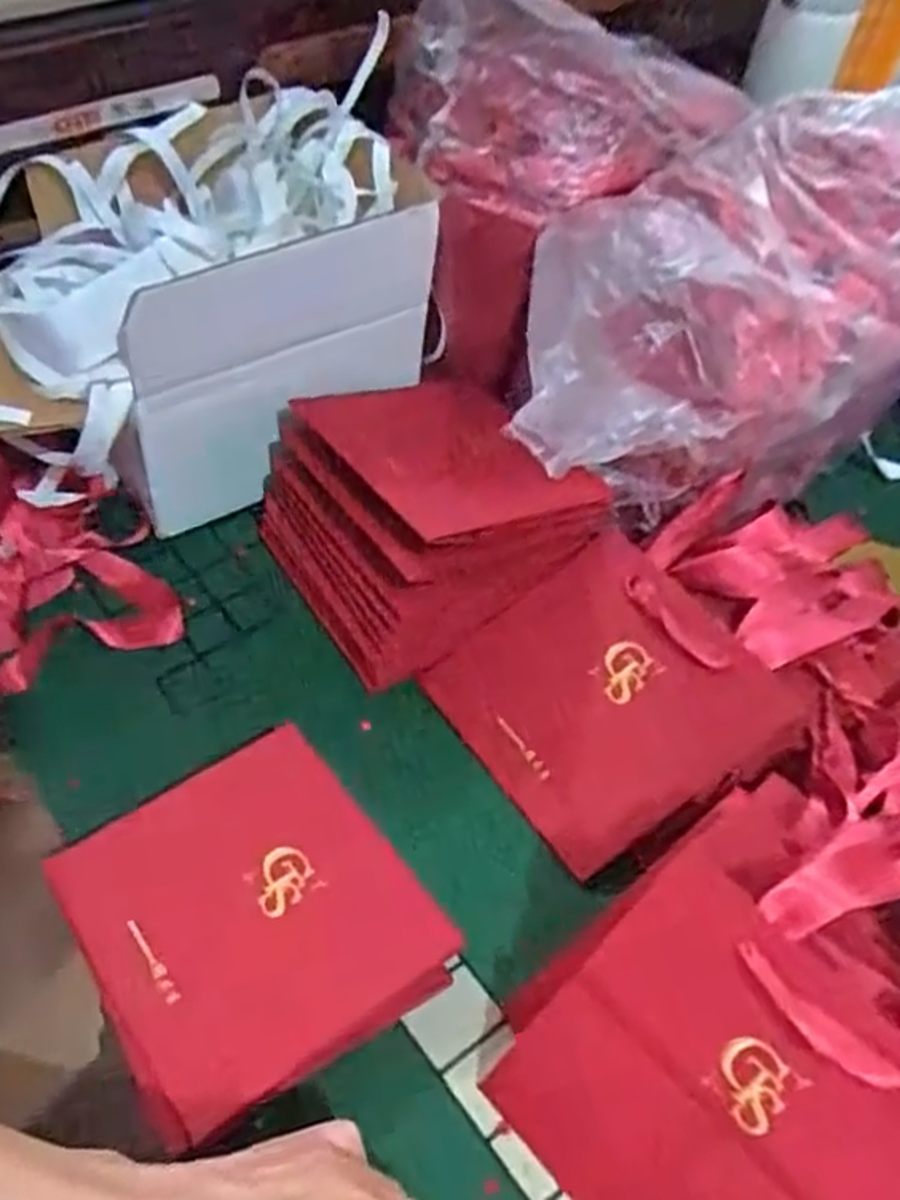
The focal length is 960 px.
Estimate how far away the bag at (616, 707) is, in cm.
50.1
